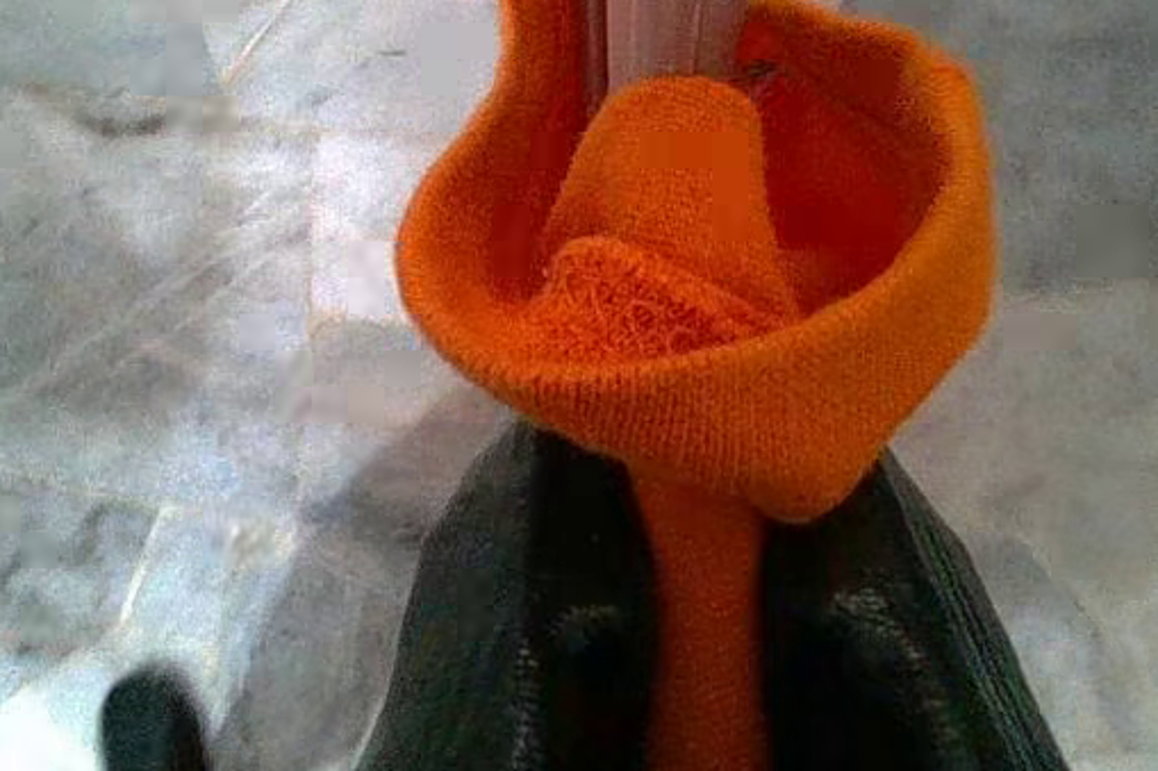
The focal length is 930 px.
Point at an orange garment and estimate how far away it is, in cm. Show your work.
Position in the image: (715, 285)
Endpoints: (398, 253), (935, 383)
Size in pixels = √((935 − 398)² + (383 − 253)²) = 553 px
Actual size ≈ 4.0 cm
Depth = focal length × actual size ÷ size in pixels = 930 × 4.0 ÷ 553 = 6.7 cm
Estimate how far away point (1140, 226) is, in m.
0.705
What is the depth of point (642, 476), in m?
0.064
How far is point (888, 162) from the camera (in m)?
0.075
